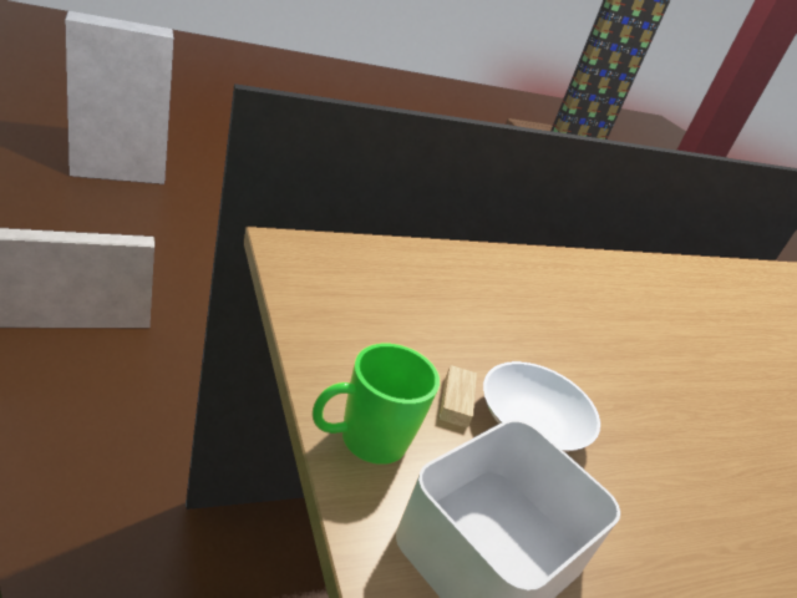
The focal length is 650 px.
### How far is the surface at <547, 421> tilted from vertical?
about 90°

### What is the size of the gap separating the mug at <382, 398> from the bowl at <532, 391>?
about 8.5 cm

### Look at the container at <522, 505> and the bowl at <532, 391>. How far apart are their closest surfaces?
about 3.1 cm

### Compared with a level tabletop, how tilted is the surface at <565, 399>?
about 46°

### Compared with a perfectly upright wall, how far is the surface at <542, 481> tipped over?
about 0°

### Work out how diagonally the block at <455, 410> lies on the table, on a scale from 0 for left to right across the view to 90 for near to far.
about 81°

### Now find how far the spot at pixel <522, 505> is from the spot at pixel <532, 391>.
about 16.9 cm

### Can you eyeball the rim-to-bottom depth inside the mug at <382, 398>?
about 8.5 cm

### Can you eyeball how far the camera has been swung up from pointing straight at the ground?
about 57°

